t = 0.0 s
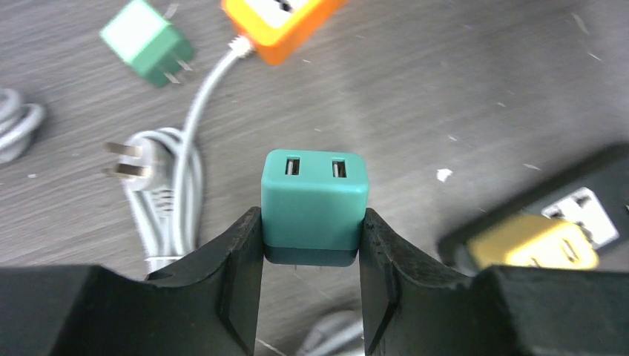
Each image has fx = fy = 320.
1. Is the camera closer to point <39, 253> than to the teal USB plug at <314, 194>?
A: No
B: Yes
A
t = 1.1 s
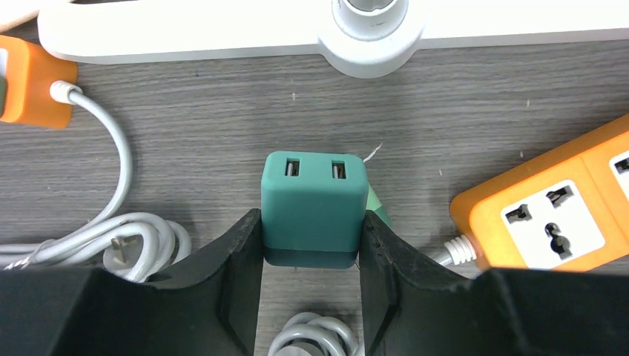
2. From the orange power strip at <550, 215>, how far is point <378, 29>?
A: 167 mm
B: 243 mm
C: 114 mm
C
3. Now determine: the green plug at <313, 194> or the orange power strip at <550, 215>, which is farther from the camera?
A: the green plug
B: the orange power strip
B
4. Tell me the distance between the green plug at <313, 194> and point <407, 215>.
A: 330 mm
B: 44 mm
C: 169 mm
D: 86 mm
D
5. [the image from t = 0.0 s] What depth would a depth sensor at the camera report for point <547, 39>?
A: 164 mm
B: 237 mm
B
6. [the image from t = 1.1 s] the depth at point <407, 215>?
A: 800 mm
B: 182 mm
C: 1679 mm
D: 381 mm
B
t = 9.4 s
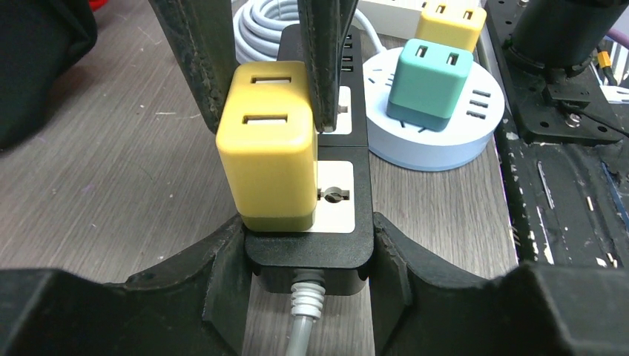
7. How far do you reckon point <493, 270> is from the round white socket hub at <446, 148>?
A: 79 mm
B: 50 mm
A
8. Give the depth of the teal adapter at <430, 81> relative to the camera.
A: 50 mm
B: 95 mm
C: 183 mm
C
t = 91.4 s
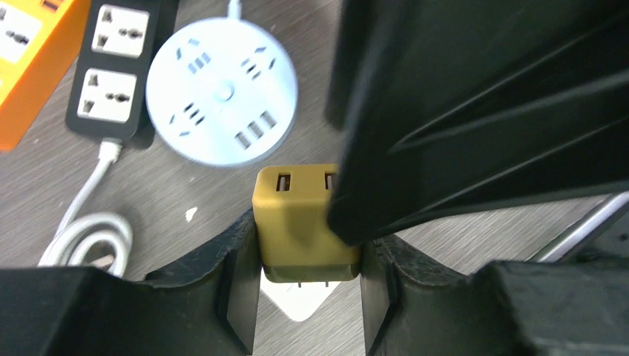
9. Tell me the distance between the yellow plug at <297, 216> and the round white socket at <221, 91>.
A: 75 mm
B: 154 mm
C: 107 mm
B
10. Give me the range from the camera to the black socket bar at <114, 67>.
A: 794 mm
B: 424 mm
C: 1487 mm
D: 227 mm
D
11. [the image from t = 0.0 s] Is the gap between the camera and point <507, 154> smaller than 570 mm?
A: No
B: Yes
B
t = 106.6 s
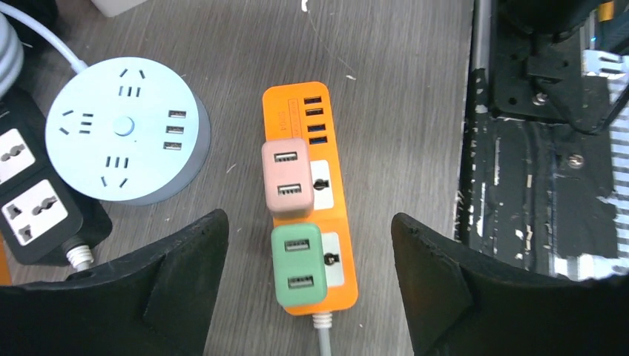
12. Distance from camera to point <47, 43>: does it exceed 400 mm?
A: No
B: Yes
A
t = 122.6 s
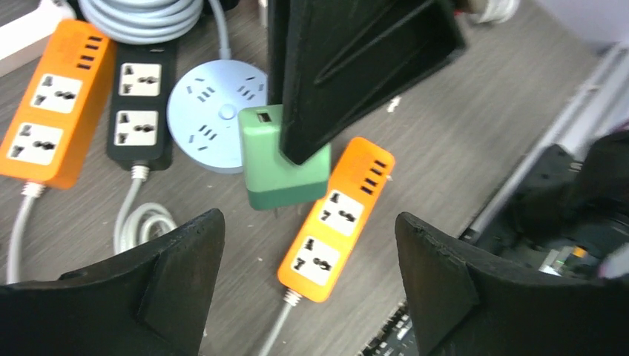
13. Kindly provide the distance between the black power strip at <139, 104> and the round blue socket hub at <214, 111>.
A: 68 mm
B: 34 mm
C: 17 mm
A
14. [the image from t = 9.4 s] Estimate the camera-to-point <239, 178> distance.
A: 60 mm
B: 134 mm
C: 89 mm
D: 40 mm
C
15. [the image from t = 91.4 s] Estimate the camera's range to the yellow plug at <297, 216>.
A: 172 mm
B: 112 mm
B
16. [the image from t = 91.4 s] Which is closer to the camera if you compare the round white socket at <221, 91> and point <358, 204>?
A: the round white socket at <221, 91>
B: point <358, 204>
B
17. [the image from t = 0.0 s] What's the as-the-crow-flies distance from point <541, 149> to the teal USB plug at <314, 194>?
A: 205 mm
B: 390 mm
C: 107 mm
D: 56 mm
A
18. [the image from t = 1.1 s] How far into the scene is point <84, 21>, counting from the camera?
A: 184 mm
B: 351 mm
A
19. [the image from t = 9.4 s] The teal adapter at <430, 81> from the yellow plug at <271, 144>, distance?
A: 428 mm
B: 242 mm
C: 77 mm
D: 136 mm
D
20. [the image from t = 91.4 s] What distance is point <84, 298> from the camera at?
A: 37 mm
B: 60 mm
A
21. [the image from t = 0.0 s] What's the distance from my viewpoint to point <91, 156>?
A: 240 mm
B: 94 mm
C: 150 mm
A
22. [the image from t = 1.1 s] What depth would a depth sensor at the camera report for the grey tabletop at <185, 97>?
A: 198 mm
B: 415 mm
A
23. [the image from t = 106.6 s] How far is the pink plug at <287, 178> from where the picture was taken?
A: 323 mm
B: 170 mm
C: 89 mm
B
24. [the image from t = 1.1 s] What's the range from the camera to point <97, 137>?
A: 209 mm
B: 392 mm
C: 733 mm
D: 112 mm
A
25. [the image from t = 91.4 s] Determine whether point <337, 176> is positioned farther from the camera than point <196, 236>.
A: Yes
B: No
B
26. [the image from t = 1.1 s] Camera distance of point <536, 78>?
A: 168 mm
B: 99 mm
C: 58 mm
A
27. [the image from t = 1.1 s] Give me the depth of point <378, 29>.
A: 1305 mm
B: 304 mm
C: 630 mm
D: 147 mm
D
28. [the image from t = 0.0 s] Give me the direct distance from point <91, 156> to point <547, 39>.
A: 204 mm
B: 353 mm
B
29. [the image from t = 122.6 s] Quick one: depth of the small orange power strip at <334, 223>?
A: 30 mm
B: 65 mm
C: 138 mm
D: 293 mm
D
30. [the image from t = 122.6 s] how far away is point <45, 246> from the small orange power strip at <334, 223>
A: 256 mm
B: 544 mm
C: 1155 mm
A
